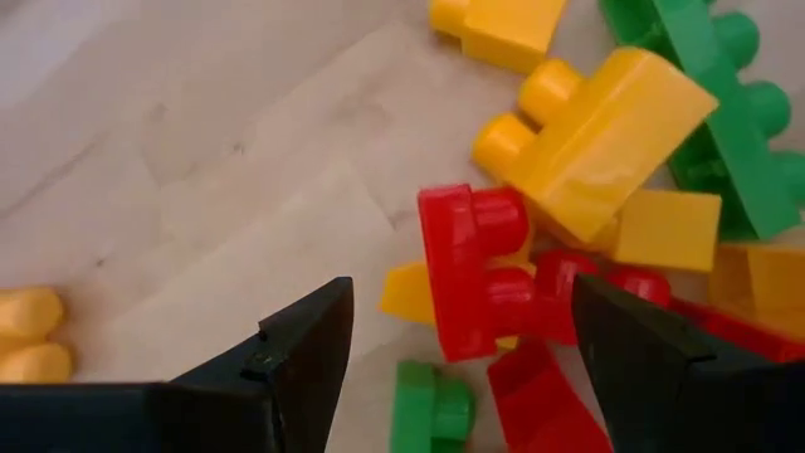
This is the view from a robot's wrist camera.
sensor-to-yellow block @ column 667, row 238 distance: 16 centimeters
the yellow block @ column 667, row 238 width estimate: 4 centimeters
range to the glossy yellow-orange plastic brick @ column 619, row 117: 14 centimeters
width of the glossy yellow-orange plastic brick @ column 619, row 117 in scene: 6 centimeters
